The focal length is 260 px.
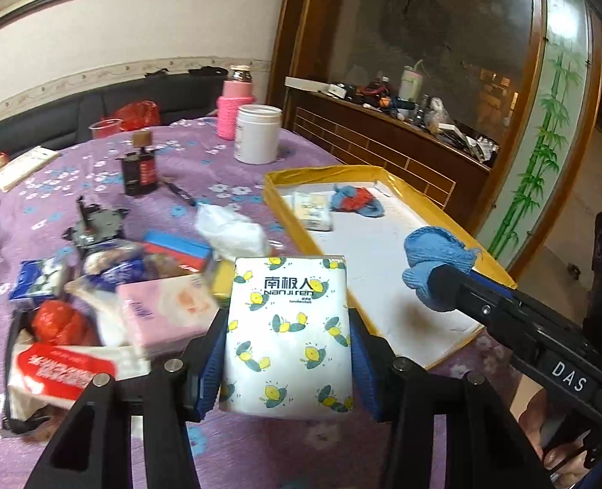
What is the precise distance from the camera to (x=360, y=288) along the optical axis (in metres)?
0.269

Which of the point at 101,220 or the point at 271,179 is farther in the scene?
the point at 271,179

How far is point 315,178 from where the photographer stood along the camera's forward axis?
40.3 centimetres

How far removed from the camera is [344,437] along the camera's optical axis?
0.147 meters

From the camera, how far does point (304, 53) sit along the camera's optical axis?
4.027 ft

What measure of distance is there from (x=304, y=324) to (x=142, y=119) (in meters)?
1.355

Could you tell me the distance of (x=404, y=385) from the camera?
6.7 cm

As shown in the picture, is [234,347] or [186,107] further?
[186,107]

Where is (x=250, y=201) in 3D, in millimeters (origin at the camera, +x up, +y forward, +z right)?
(63, 368, -73)

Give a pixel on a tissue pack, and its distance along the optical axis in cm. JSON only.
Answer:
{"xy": [289, 334], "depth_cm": 9.7}

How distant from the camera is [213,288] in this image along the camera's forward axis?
21.6 centimetres

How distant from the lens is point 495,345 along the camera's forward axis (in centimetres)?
22.6

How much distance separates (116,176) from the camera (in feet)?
1.182

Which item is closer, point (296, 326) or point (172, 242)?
point (296, 326)

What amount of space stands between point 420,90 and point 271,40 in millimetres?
1262

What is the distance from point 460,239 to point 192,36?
1.846m

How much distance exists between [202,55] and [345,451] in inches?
76.93

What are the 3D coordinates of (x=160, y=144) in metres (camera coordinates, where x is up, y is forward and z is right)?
(0.232, 0.494, -0.319)
